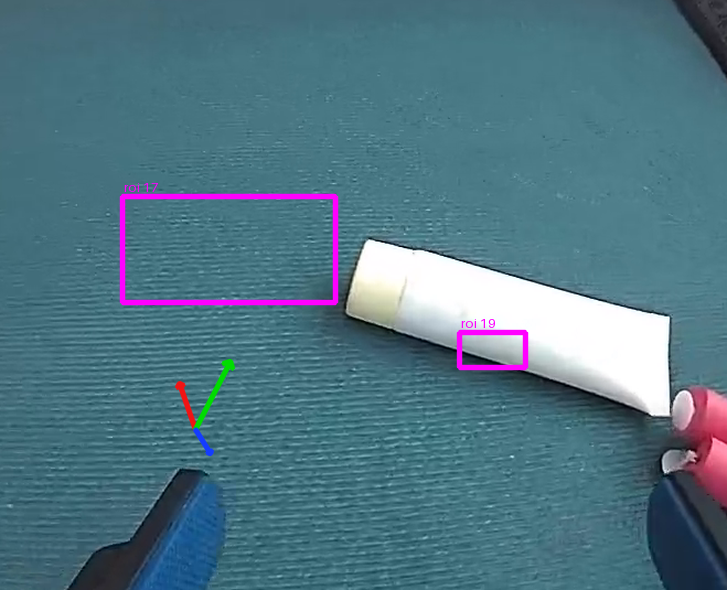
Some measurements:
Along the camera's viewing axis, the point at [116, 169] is 23.7 centimetres out.
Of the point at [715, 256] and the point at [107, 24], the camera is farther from the point at [107, 24].
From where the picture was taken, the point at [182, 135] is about 25.2 centimetres away.
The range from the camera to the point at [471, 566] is 15.8 centimetres.
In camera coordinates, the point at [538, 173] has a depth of 25.5 centimetres.
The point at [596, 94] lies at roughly 29.7 centimetres from the camera.
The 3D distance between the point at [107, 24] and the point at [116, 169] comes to 11.7 centimetres.
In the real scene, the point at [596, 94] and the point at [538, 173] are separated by 7.6 centimetres, point to point.
